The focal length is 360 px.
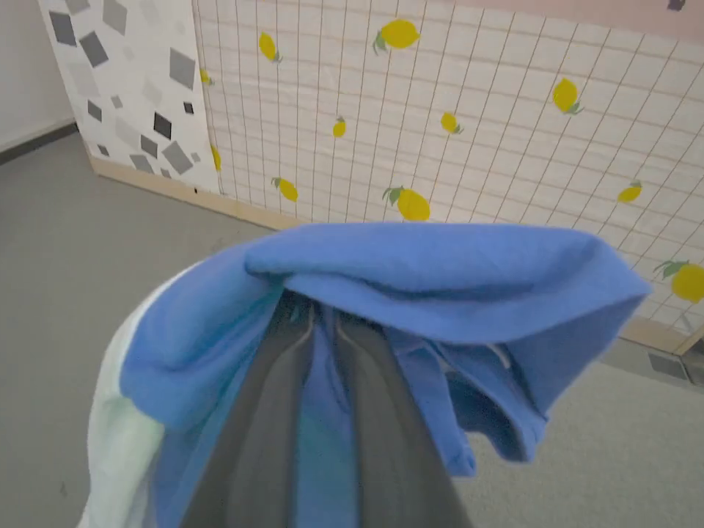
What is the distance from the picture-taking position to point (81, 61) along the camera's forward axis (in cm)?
91.7

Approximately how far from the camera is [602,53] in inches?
24.18

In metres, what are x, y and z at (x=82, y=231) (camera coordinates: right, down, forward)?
(-0.830, -0.100, 1.010)

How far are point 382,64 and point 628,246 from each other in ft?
2.068

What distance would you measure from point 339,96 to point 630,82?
20.54 inches

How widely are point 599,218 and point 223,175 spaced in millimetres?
932

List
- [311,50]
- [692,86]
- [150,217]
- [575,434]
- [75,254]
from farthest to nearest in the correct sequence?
1. [150,217]
2. [75,254]
3. [311,50]
4. [692,86]
5. [575,434]

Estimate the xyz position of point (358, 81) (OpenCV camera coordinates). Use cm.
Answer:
(1.2, -38.7, 74.9)

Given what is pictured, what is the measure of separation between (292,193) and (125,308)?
1.712ft

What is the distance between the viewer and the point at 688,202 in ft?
2.333

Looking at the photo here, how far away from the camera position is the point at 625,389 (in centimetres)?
39.0

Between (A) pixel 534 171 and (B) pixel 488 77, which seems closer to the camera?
(B) pixel 488 77

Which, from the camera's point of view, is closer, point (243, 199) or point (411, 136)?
point (411, 136)

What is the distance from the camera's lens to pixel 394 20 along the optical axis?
26.09 inches

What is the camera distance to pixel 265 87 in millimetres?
816

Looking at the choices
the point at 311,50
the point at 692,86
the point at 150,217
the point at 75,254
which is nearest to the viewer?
the point at 692,86

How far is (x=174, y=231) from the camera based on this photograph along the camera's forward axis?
1055mm

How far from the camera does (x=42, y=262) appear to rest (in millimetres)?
900

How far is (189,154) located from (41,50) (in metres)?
0.917

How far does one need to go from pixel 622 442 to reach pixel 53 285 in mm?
1141

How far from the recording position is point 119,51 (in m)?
0.862

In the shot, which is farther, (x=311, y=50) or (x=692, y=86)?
(x=311, y=50)

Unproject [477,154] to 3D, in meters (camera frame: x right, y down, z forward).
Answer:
(0.259, -0.230, 0.775)
